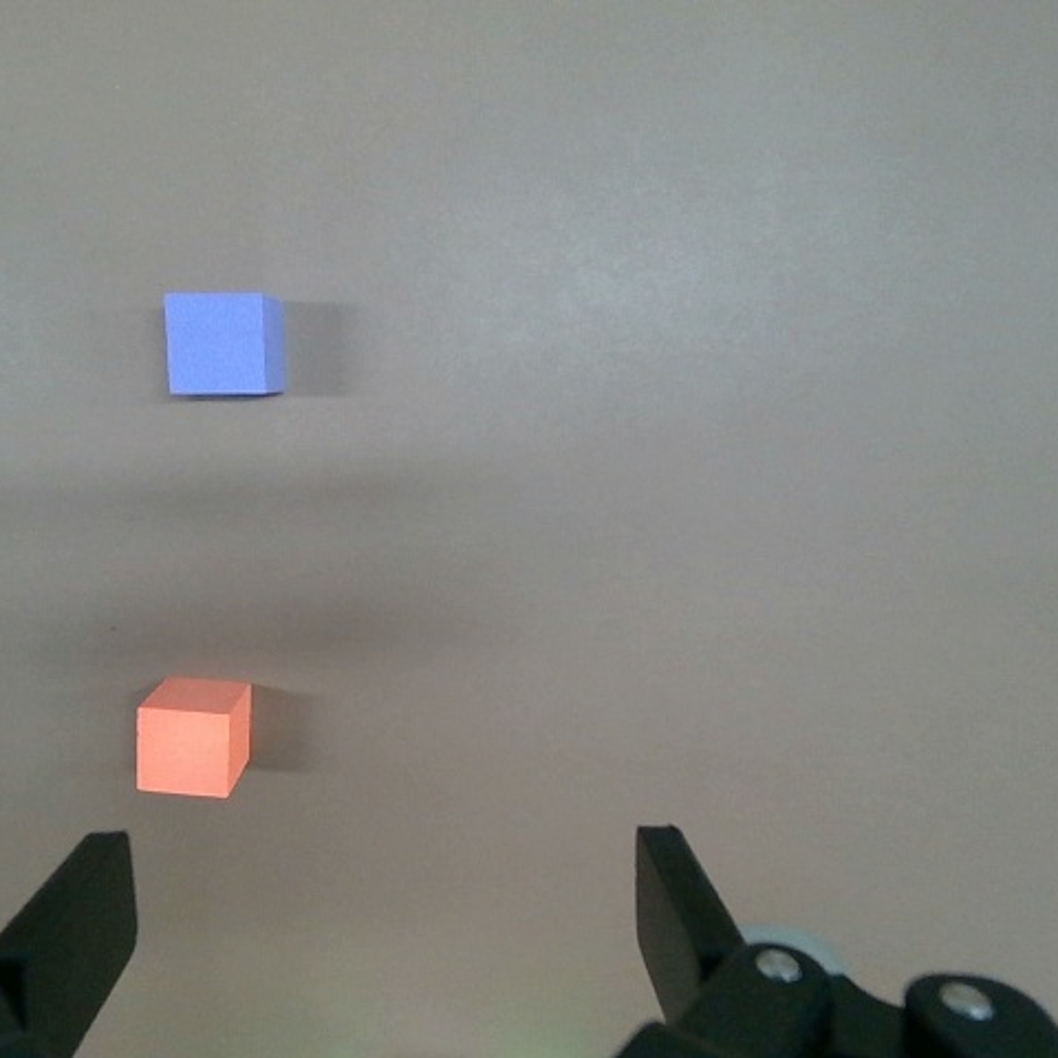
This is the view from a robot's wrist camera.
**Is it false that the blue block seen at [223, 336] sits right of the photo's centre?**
yes

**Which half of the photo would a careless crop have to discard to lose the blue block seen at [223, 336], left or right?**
left

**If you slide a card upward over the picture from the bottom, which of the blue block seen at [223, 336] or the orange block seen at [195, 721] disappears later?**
the blue block

